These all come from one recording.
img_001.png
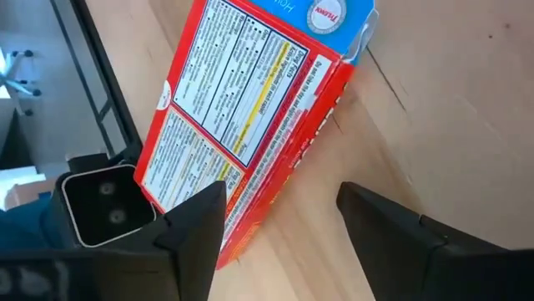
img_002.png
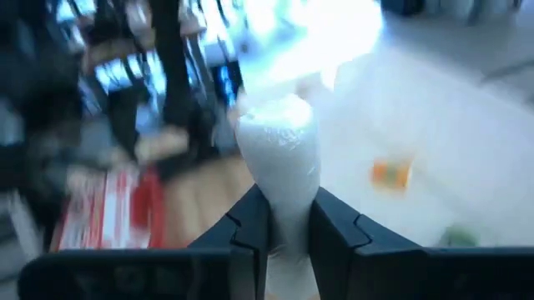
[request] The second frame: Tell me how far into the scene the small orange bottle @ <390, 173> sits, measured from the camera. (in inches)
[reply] 19.4 in
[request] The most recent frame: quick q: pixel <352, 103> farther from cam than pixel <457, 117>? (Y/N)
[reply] Y
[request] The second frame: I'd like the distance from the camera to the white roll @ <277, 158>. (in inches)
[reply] 3.0 in
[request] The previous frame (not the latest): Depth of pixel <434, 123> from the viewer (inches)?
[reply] 3.5 in
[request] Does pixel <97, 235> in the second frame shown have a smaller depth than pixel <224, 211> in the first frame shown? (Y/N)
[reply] N
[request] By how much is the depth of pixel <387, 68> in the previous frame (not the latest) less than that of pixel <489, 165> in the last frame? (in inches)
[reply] 11.2 in
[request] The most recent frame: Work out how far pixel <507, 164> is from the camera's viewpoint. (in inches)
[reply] 14.0 in
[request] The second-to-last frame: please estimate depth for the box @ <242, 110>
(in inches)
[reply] 4.8 in
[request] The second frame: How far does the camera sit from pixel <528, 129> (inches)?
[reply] 12.9 in
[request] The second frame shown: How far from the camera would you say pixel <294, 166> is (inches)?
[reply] 3.1 in
